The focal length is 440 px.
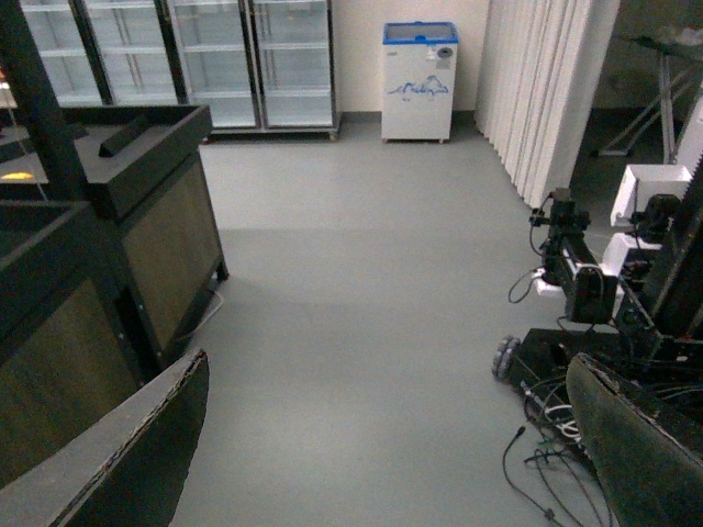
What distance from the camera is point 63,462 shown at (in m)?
0.07

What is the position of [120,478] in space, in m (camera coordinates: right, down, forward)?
(-0.036, 0.033, 0.068)

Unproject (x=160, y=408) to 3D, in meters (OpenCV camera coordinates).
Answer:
(-0.034, 0.025, 0.078)

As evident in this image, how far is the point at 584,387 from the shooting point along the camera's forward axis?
0.306 feet

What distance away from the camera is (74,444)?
7.0 cm

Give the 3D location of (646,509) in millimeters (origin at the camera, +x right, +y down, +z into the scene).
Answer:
(53, 43, 77)

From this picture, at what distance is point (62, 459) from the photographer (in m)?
0.07

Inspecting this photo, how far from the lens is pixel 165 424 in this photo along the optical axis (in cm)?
7.9

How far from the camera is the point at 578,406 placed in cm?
9.6

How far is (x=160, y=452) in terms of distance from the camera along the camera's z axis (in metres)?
0.08

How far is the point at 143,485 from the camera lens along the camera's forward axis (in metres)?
0.07

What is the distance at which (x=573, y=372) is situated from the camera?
0.324ft
